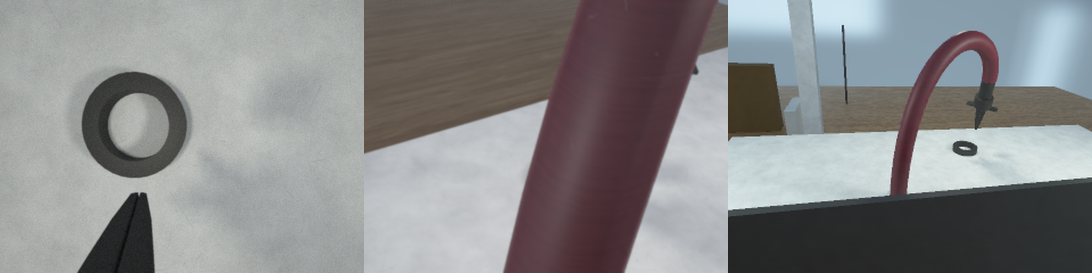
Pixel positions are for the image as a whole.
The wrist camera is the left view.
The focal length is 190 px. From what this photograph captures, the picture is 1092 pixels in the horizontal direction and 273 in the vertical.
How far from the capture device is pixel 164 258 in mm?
234

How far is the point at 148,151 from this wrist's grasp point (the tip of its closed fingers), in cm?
13.2

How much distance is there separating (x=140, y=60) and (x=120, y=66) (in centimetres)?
2.5

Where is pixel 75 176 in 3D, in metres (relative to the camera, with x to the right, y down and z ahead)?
(-0.130, 0.050, 0.235)

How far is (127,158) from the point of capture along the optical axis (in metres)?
0.215

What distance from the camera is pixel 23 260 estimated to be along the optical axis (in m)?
0.246

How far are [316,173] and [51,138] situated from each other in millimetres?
314

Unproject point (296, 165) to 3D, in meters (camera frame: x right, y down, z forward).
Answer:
(0.130, 0.033, 0.219)

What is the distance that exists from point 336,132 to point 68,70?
315 millimetres

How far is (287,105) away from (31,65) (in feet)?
0.991

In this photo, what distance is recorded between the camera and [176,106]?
0.653 feet

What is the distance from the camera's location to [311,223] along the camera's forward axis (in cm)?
22.2

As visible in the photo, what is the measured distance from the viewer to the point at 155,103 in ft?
0.736

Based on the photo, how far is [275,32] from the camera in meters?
0.212

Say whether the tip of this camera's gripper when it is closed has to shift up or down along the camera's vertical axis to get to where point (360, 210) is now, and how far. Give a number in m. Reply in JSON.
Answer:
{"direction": "down", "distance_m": 0.052}

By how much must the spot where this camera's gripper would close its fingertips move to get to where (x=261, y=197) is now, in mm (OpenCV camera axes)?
(114, 40, 125)

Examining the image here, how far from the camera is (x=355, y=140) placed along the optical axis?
214mm

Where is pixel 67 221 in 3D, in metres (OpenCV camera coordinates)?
(-0.142, 0.106, 0.239)

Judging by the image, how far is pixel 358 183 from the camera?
216mm

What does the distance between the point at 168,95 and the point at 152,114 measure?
0.037 meters

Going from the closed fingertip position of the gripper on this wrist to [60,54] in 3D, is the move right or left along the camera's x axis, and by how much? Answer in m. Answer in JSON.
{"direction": "left", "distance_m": 0.122}

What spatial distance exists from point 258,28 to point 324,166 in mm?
172
